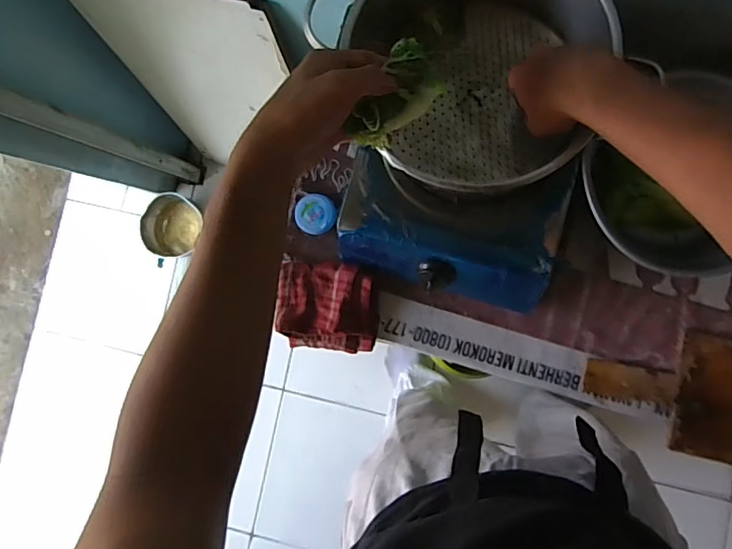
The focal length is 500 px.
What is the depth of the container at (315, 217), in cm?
73.6
